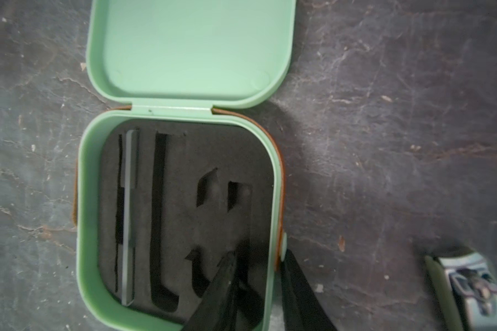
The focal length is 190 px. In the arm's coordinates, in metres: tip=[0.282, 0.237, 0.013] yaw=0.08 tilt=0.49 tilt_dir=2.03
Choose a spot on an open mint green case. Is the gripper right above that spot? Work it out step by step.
Open mint green case: at (86, 200)
Going straight down, the gripper lands at: (261, 266)
Error right in the image: about -0.095 m
Error up in the image: about 0.030 m
Image right, in the arm's axes = (cos(yaw), sin(yaw)) = (cos(0.08), sin(0.08)) = (0.997, 0.080)
Image up, in the arm's axes = (-sin(yaw), cos(yaw)) = (-0.080, 0.997)
Move = error right * image right + error up * image up = -0.095 * (0.997, 0.080) + 0.030 * (-0.080, 0.997) = (-0.097, 0.022) m
Goal = tip + move = (0.282, 0.237) + (-0.097, 0.022) = (0.185, 0.259) m
Distance to move = sqrt((-0.097)^2 + 0.022^2) = 0.099 m
Lined up (within 0.02 m)? 0.099 >= 0.02, so no
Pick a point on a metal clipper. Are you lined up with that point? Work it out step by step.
Metal clipper: at (470, 284)
Going straight down, the gripper lands at: (261, 266)
Error right in the image: about 0.085 m
Error up in the image: about 0.006 m, after correcting for the viewing angle (in raw pixels, the point is below the landing spot)
Image right, in the arm's axes = (cos(yaw), sin(yaw)) = (cos(0.08), sin(0.08)) = (0.997, 0.080)
Image up, in the arm's axes = (-sin(yaw), cos(yaw)) = (-0.080, 0.997)
Move = error right * image right + error up * image up = 0.085 * (0.997, 0.080) + 0.006 * (-0.080, 0.997) = (0.084, 0.013) m
Goal = tip + move = (0.282, 0.237) + (0.084, 0.013) = (0.366, 0.250) m
Distance to move = sqrt(0.084^2 + 0.013^2) = 0.085 m
Lined up (within 0.02 m)? 0.085 >= 0.02, so no
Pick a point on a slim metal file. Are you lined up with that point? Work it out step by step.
Slim metal file: at (129, 215)
Going straight down, the gripper lands at: (261, 266)
Error right in the image: about -0.070 m
Error up in the image: about 0.024 m
Image right, in the arm's axes = (cos(yaw), sin(yaw)) = (cos(0.08), sin(0.08)) = (0.997, 0.080)
Image up, in the arm's axes = (-sin(yaw), cos(yaw)) = (-0.080, 0.997)
Move = error right * image right + error up * image up = -0.070 * (0.997, 0.080) + 0.024 * (-0.080, 0.997) = (-0.072, 0.018) m
Goal = tip + move = (0.282, 0.237) + (-0.072, 0.018) = (0.210, 0.255) m
Distance to move = sqrt((-0.072)^2 + 0.018^2) = 0.074 m
Lined up (within 0.02 m)? 0.074 >= 0.02, so no
